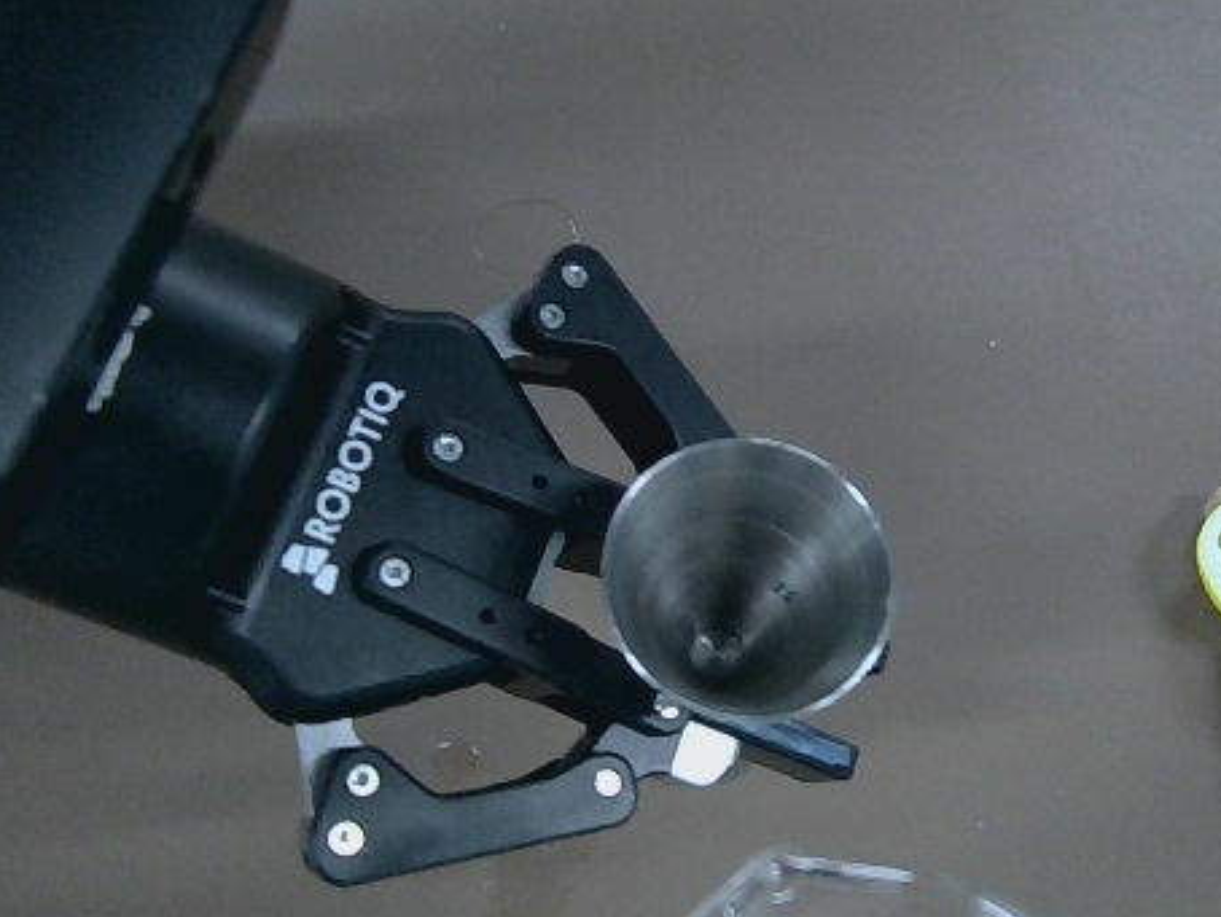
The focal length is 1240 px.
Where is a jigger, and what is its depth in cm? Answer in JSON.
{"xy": [743, 552], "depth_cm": 22.9}
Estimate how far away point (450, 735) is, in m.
0.404
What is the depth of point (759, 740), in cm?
24.6
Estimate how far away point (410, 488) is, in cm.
22.3
